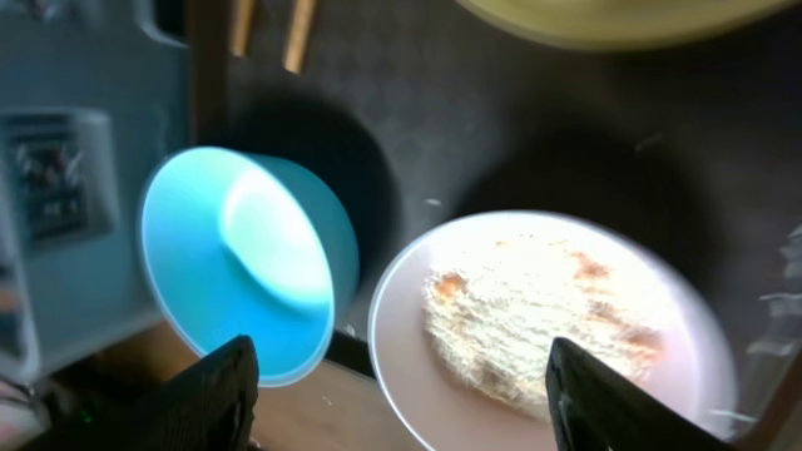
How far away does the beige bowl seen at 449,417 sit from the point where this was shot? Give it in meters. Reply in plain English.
From the viewpoint of this photo, the beige bowl seen at 449,417 is 0.187 m away.
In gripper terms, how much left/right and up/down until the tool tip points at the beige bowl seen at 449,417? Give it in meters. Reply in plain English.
The horizontal and vertical correction to target the beige bowl seen at 449,417 is 0.024 m to the right and 0.088 m down.
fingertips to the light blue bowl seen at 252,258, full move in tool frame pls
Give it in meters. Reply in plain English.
Using the gripper's own axes, the move from the fingertips to the light blue bowl seen at 252,258 is 0.088 m to the left, 0.050 m down and 0.142 m forward.
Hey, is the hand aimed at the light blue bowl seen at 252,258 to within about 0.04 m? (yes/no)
no
